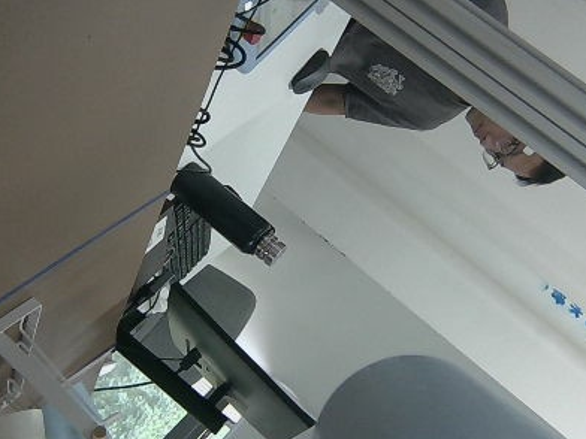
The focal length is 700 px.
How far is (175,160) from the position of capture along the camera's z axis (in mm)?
850

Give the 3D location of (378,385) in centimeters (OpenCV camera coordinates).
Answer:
(2.3, 4.5, 18.8)

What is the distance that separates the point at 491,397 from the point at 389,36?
0.47m

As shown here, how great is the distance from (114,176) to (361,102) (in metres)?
1.23

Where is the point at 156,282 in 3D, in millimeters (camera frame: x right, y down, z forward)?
(-268, 125, 1358)

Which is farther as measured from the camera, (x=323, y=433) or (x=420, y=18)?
(x=420, y=18)

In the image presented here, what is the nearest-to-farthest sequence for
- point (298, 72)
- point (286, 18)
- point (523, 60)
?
point (523, 60) < point (286, 18) < point (298, 72)

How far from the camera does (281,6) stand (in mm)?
996

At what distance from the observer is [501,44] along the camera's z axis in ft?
1.82

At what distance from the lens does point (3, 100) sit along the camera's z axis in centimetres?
49.2

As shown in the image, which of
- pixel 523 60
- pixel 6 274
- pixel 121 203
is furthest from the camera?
pixel 121 203

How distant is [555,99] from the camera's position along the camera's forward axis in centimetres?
55.3

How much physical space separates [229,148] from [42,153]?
2.508 feet

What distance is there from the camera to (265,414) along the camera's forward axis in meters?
1.25

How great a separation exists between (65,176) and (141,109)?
10.1cm

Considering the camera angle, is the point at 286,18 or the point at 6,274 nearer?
the point at 6,274

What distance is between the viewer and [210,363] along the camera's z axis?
127.7 centimetres

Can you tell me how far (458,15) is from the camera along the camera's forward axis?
0.56 m

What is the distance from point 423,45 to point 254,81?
64.9 centimetres

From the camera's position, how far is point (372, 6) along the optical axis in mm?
596

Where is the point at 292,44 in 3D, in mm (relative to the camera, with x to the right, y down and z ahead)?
(-2, -312, 1234)

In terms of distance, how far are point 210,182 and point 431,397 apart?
41.54 inches
